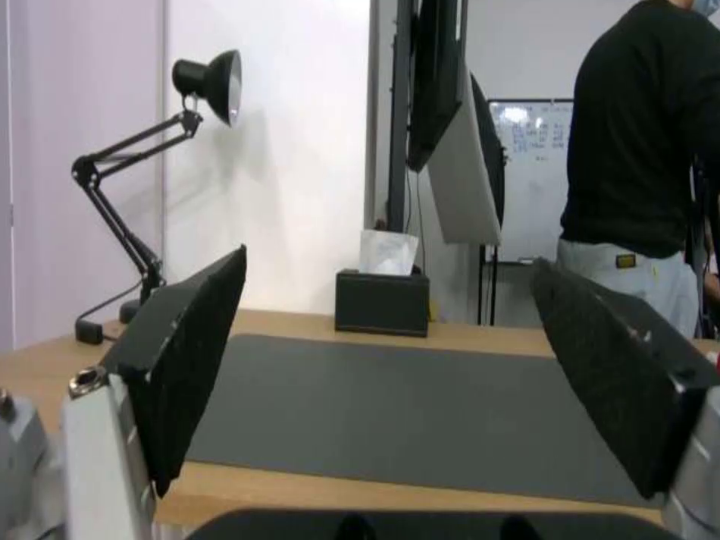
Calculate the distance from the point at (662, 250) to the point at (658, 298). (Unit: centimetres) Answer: 10.7
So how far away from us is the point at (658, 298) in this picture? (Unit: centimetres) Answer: 108.1
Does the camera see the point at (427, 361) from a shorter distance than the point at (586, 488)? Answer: no
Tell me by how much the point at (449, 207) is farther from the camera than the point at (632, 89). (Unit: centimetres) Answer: 106.1
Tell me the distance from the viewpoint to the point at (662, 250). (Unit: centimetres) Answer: 108.7
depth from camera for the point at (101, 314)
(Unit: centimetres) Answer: 94.4
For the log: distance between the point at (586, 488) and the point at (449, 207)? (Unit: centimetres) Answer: 189.3
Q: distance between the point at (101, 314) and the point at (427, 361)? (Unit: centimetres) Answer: 85.1
